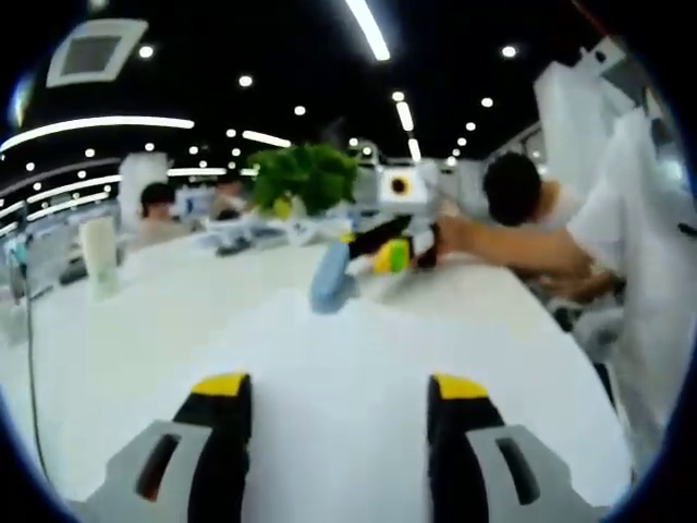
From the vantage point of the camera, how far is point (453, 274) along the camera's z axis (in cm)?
30.6

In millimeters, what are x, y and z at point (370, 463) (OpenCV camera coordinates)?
(10, 82, 73)

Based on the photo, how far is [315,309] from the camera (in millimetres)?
217

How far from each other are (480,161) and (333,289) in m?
6.189

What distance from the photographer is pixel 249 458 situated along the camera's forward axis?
70 mm

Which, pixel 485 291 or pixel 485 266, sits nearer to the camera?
pixel 485 291

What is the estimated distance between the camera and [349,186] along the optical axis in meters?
0.612

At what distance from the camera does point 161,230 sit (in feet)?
3.624

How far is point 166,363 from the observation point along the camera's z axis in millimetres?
125

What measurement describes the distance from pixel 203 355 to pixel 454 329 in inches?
7.89

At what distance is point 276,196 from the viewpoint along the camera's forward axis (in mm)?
569

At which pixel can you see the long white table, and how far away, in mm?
(327, 360), 146 mm

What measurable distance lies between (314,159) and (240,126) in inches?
193.14

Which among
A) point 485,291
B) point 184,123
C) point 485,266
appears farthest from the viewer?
point 184,123

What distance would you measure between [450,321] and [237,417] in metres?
0.176

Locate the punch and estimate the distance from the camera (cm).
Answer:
(330,278), 19.3 cm

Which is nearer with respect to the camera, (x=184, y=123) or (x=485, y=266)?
(x=485, y=266)

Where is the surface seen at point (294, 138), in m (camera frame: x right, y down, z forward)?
(-1.256, -3.133, 4.822)

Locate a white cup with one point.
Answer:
(100, 256)

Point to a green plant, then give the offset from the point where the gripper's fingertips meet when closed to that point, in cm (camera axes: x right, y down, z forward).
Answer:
(305, 174), offset (-9.3, -26.8, 37.0)

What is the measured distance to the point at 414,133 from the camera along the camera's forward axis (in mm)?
4656
